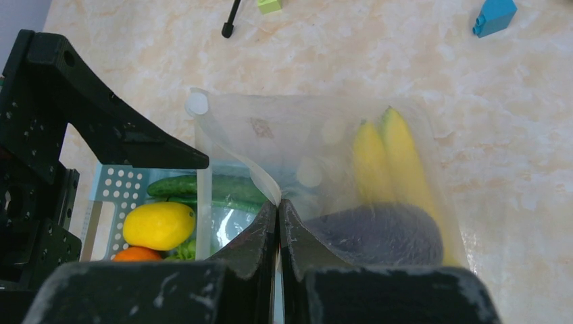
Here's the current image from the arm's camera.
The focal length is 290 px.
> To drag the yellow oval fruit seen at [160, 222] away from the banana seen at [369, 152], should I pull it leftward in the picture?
yes
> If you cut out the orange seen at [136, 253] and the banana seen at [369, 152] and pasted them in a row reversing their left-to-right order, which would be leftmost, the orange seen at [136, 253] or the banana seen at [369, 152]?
the banana
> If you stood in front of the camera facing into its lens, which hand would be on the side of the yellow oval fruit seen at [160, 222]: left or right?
right
